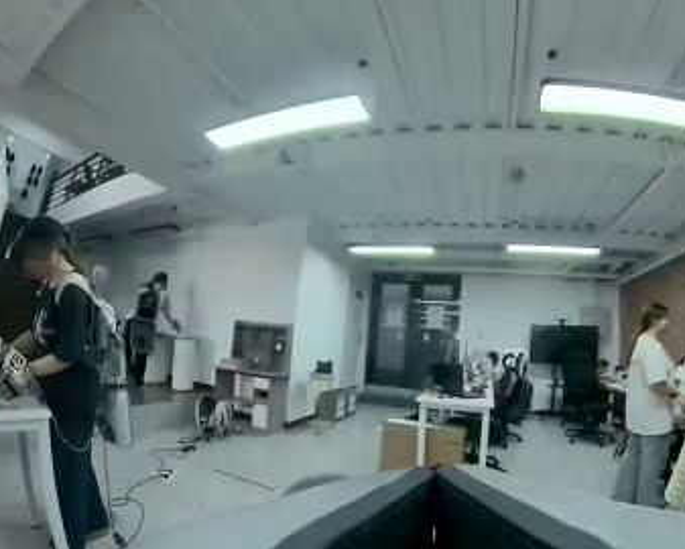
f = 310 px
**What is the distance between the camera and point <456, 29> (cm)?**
149.5 centimeters

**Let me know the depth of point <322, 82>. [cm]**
216.5 centimeters

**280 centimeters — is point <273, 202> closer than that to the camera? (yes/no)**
no

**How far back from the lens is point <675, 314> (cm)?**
245.7 centimeters

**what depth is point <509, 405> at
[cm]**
234.9 centimeters

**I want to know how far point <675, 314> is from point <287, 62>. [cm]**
506.1 centimeters

